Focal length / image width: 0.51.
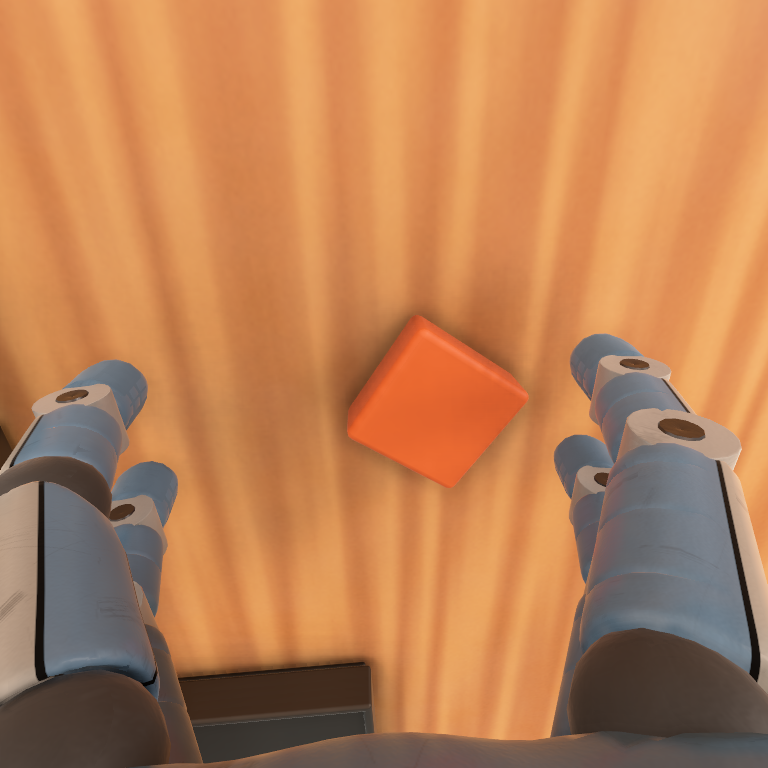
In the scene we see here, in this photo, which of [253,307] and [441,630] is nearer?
[253,307]

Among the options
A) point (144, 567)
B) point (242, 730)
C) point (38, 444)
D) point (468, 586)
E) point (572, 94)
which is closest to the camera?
point (38, 444)

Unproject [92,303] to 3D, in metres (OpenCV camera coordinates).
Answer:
(-0.104, -0.029, 0.146)

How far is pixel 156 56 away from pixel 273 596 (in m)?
0.226

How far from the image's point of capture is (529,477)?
189 millimetres

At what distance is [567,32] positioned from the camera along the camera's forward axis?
12.1cm

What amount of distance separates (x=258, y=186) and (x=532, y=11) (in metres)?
0.096

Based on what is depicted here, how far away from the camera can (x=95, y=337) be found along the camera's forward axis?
15.1cm

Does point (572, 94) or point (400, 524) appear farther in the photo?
point (400, 524)

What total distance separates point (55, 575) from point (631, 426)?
92 mm

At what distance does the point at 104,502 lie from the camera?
76 mm

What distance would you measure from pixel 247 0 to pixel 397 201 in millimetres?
67

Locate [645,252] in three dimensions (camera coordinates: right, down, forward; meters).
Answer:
(0.096, -0.048, 0.149)

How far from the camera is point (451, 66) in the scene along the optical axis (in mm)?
123

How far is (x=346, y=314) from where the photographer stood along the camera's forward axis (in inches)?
6.00

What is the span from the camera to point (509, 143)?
0.434 feet

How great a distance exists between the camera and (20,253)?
0.138m

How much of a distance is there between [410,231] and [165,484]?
118 millimetres

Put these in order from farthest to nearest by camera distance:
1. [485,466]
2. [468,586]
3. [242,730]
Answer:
[242,730], [468,586], [485,466]

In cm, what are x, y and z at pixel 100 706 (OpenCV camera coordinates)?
(-2.7, 3.0, 3.8)

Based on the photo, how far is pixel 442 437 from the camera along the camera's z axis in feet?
0.496

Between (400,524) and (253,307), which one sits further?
(400,524)

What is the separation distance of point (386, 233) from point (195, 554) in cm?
17.3
